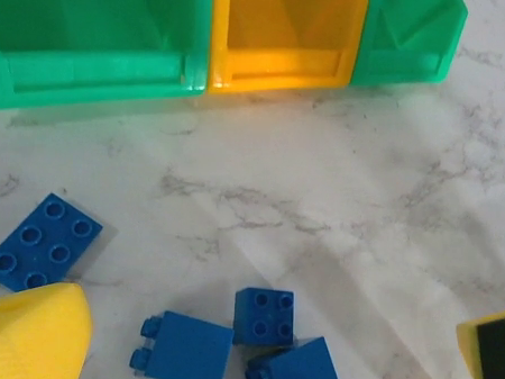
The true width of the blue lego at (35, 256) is 0.03 metres.
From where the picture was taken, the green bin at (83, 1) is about 0.29 metres away.
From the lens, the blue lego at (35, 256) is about 0.21 metres away.
